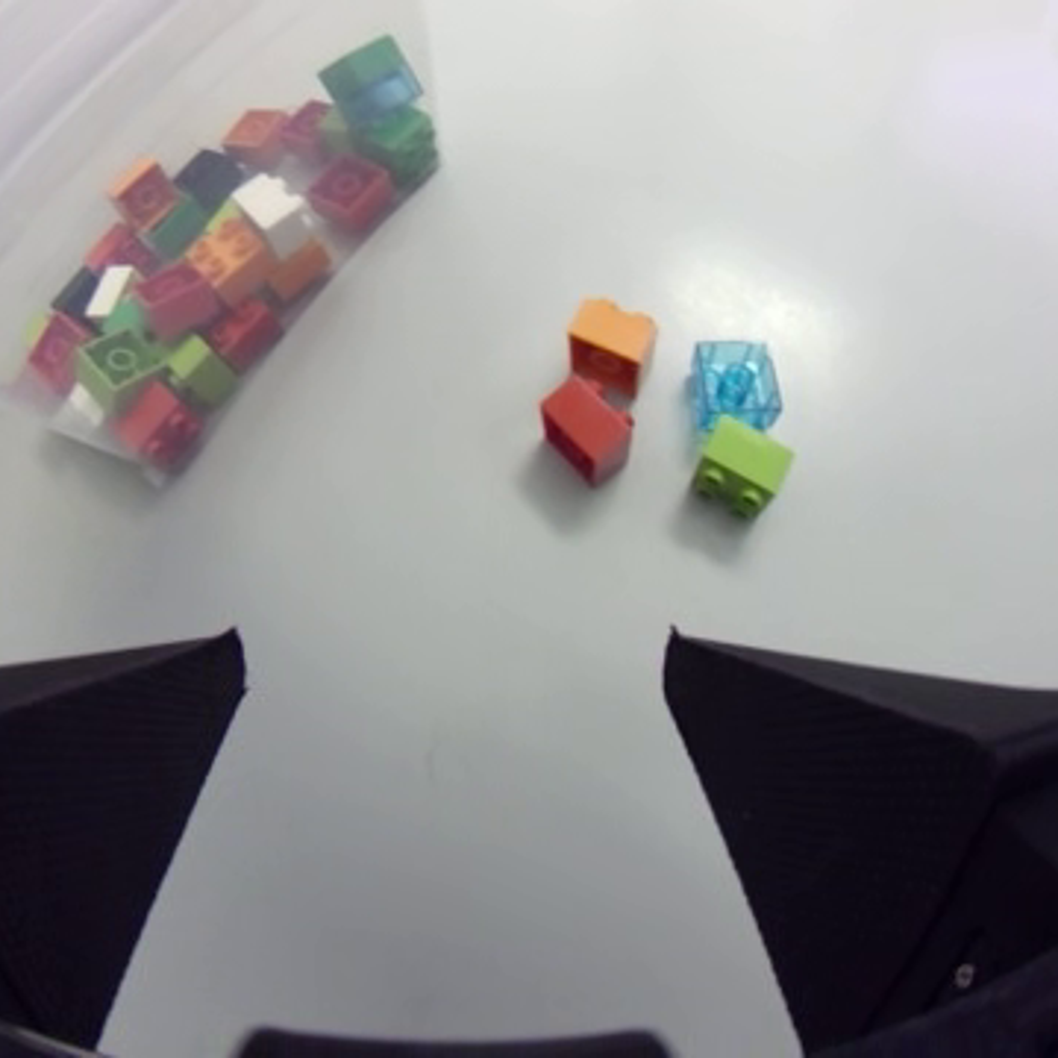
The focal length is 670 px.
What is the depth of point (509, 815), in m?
0.230
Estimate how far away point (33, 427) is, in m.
0.338
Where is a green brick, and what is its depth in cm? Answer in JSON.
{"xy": [121, 357], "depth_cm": 23.2}
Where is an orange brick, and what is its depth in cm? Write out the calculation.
Location: (612, 336)
Endpoints: (570, 328), (648, 360)
Apparent size = sqrt((648 - 570)**2 + (360 - 328)**2) = 84 px
True size ~ 3.3 cm
Distance from the camera = focal length * true size / apparent size = 670 * 3.3 / 84 = 26.3 cm
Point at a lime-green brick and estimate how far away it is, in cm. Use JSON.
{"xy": [745, 468], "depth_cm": 22.3}
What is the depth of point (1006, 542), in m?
0.218
